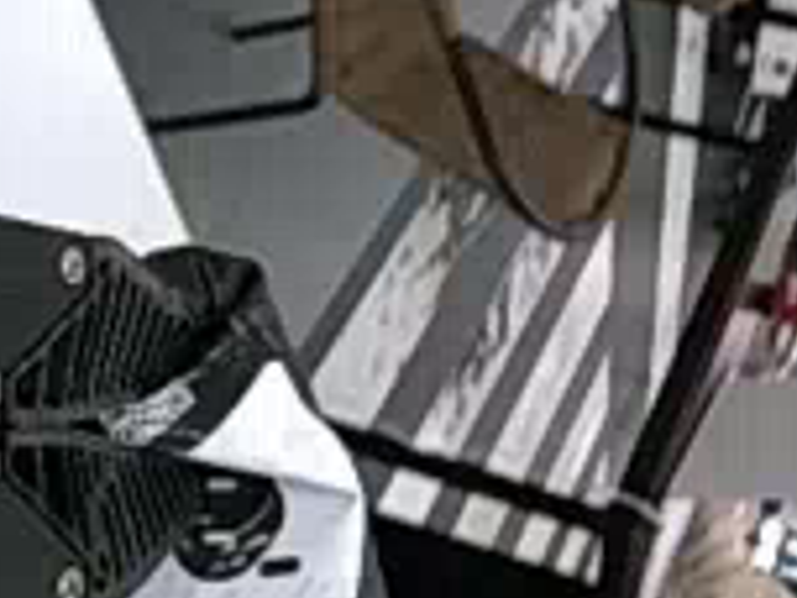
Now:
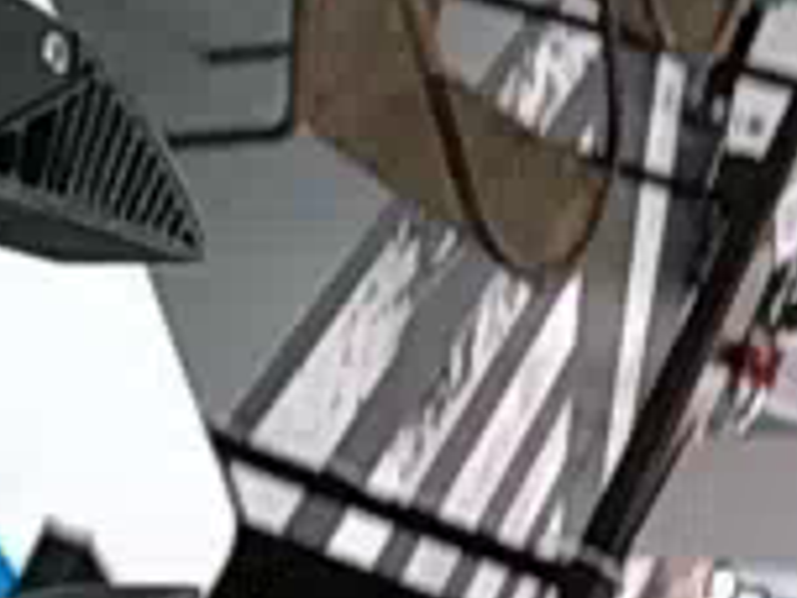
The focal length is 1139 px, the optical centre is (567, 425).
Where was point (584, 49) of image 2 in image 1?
[604, 3]
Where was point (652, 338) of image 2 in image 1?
[686, 288]
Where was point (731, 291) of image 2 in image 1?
[757, 233]
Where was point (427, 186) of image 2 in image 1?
[451, 148]
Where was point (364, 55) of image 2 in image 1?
[383, 22]
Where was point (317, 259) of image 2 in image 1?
[350, 227]
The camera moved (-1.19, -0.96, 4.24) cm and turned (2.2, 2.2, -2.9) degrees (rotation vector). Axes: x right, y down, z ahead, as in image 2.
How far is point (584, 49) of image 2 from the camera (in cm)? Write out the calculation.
In image 1: (604, 3)
Lens distortion: small
With the camera's turn undone = (604, 3) rotated by (-2.2, -2.2, 2.9) degrees = (580, 54)
Shift in y = 54 − 49 = 5 px, too small to triangulate
Estimated depth ≈ 397.8 cm
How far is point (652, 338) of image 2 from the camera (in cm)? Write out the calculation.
In image 1: (686, 288)
Lens distortion: small
With the camera's turn undone = (686, 288) rotated by (-2.2, -2.2, 2.9) degrees = (647, 338)
Shift in x = 647 − 652 = -5 px, too small to triangulate
Estimated depth ≈ 684.1 cm
